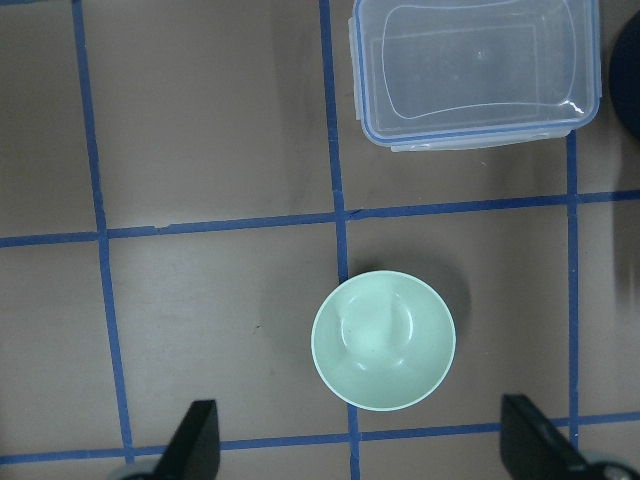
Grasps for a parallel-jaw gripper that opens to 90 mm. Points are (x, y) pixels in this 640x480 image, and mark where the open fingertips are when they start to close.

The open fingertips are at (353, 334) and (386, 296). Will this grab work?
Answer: No

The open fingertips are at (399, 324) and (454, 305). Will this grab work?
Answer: Yes

